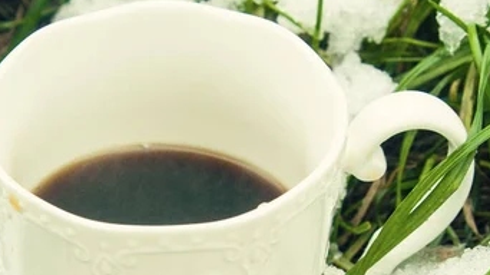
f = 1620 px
**Question:** How much more distant than the white ceramic cup at pixel (178, 268) is the black coffee at pixel (159, 186)?
Options: 7.2 centimetres | 2.2 centimetres | 4.0 centimetres
**Answer:** 7.2 centimetres

**Question:** Estimate depth: the surface at (380, 62).
Options: 71.8 centimetres | 42.4 centimetres | 25.1 centimetres
**Answer:** 42.4 centimetres

**Question:** What is the distance between the camera and the surface at (145, 261)?
Options: 69.8 centimetres | 32.5 centimetres
**Answer:** 32.5 centimetres

